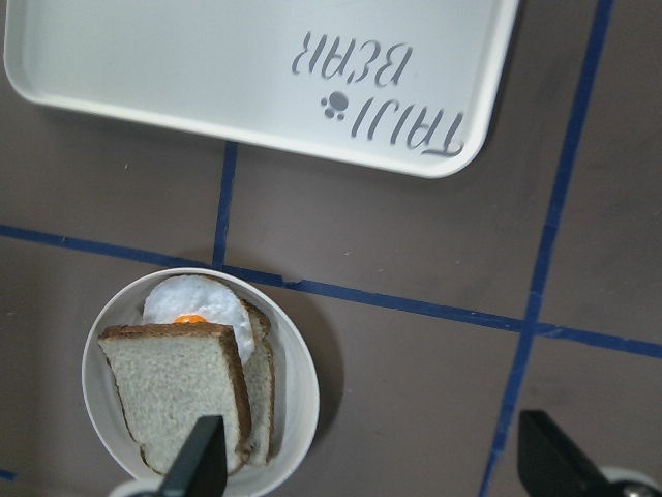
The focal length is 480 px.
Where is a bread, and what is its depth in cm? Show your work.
Pixel: (178, 373)
Endpoints: (121, 400), (247, 397)
Size in pixels = √((247 - 121)² + (400 - 397)²) = 126 px
Actual size ≈ 10.4 cm
Depth = focal length · actual size / size in pixels = 480 · 10.4 / 126 = 39.6 cm
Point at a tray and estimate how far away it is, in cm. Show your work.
Pixel: (373, 83)
Endpoints: (16, 89), (497, 89)
Size in pixels = 497 - 16 = 481 px
Actual size ≈ 37.7 cm
Depth = focal length · actual size / size in pixels = 480 · 37.7 / 481 = 37.6 cm
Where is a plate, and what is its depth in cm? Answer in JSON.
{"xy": [297, 390], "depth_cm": 39.3}
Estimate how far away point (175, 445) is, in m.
0.39
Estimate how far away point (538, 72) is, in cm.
33.5
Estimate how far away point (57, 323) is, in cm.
43.0
